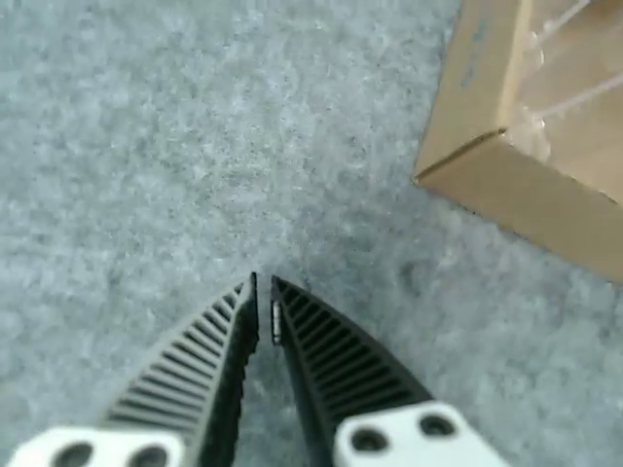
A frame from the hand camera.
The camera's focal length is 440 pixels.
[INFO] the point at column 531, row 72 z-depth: 8.2 in
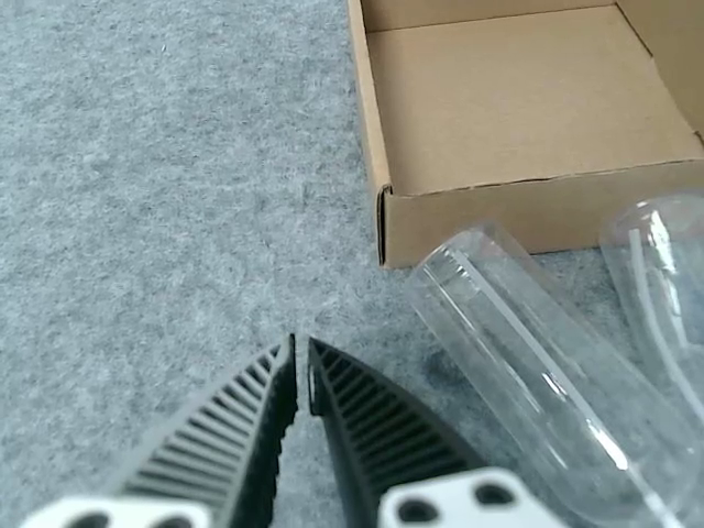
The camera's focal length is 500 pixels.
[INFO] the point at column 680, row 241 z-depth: 7.0 in
